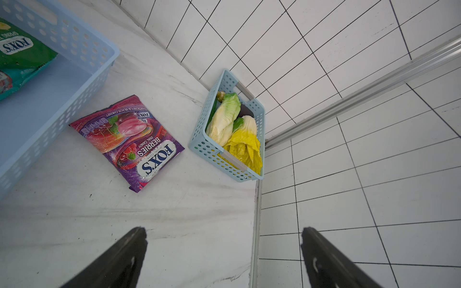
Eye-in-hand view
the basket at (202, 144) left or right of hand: left
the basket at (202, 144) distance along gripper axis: 27.6 centimeters
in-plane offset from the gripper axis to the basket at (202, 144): left 5.3 centimeters and down 8.3 centimeters
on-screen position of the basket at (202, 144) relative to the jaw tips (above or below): above
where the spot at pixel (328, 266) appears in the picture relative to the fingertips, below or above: below
